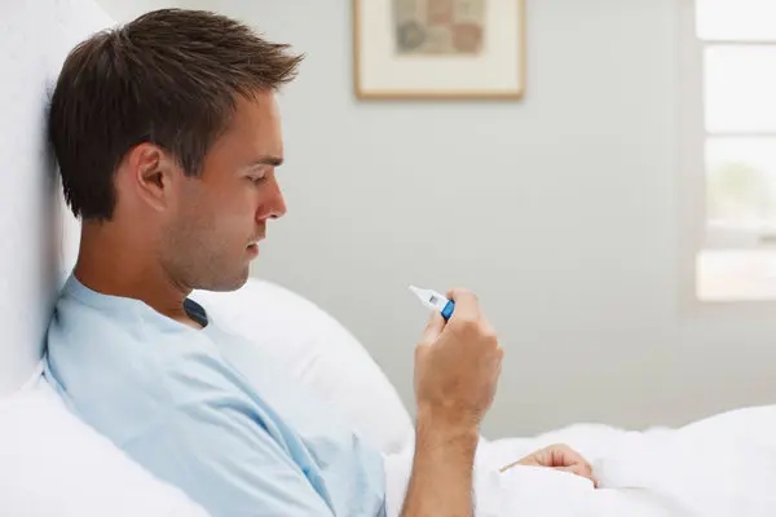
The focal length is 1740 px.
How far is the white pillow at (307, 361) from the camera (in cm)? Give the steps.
Edges: (196, 291), (405, 450)
True size ≈ 29.6 cm
Apparent size = √((405 - 196)² + (450 - 291)²) = 263 px
Distance = focal length × true size / apparent size = 1740 × 29.6 / 263 = 195.8 cm
